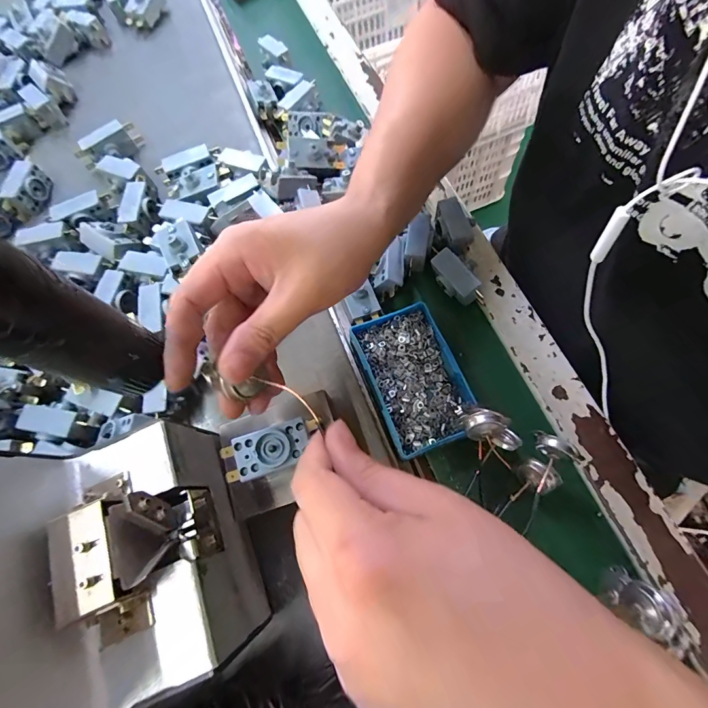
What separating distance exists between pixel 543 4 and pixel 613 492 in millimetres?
323

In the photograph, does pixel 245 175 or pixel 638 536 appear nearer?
pixel 638 536

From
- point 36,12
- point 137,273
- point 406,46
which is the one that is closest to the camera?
point 406,46

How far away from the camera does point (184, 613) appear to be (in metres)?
0.177

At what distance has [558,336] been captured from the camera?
0.316 m

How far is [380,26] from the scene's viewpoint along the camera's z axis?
89.0cm

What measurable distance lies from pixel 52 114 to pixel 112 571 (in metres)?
0.501

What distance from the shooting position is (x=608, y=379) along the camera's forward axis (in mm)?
273

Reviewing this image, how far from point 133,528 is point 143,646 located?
5.3 centimetres

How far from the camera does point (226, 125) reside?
0.404 metres

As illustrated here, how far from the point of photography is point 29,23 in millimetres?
453

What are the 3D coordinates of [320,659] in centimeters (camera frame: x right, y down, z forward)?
(-2.0, 18.7, 22.5)

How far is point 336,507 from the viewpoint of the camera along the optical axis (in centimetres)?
13.3

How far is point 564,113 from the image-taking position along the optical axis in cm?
24.5

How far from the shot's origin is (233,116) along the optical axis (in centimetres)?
40.4

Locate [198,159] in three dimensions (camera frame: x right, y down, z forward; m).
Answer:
(-0.148, -0.185, 0.352)

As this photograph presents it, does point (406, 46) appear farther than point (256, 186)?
No

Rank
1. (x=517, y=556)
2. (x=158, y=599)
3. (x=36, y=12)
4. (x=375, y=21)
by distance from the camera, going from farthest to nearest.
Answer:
(x=375, y=21), (x=36, y=12), (x=158, y=599), (x=517, y=556)

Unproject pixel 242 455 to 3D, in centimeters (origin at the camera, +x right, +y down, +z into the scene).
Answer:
(-7.0, 6.3, 23.0)

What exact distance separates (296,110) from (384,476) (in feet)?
1.389

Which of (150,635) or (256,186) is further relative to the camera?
(256,186)

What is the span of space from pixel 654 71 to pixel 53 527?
0.359 meters

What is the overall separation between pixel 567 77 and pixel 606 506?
0.290m
